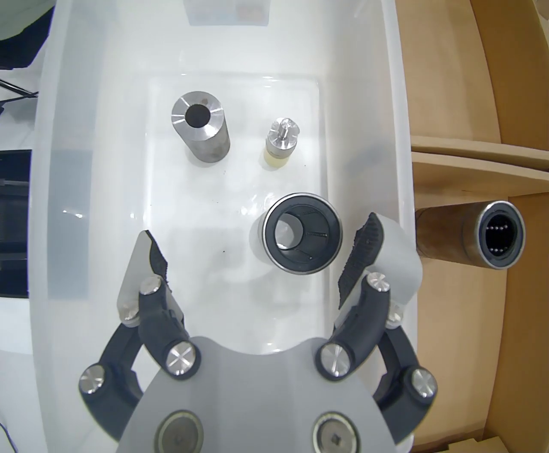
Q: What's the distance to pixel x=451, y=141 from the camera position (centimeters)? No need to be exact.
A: 14
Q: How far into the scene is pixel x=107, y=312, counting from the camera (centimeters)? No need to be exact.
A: 18
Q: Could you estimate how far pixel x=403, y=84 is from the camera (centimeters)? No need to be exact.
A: 11
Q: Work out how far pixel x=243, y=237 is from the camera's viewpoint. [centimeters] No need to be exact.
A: 19
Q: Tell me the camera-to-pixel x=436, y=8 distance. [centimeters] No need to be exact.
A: 22
